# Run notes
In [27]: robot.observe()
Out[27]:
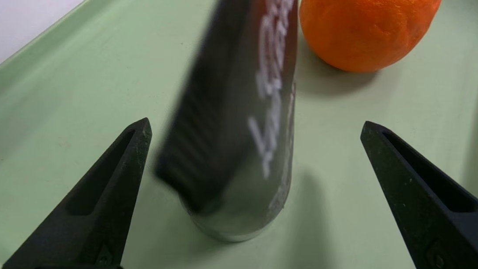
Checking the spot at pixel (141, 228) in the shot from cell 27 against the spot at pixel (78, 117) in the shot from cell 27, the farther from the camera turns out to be the spot at pixel (78, 117) in the shot from cell 27.
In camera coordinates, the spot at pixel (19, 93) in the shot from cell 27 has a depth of 17 centimeters.
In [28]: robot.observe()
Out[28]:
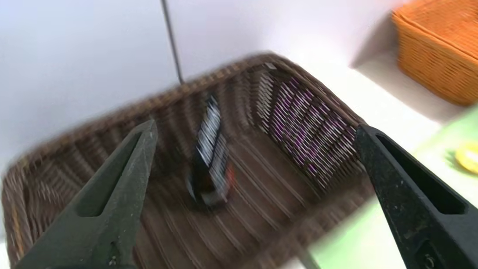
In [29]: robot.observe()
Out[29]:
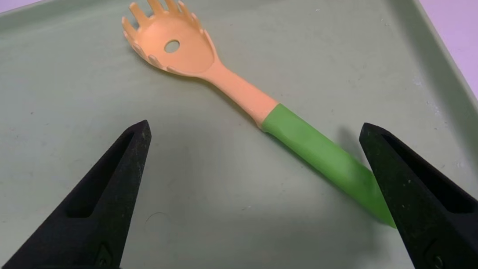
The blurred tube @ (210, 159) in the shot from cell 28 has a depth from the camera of 27 centimeters.
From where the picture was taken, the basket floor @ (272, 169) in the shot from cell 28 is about 35 centimeters away.
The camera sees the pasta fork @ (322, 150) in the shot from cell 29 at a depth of 13 centimeters.
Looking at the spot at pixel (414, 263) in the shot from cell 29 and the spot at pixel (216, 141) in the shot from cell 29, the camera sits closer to the spot at pixel (414, 263) in the shot from cell 29.
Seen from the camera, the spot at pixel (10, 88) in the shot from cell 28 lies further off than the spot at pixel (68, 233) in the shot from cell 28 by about 15 centimeters.
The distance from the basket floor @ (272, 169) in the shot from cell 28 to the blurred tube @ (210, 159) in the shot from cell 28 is 11 centimeters.
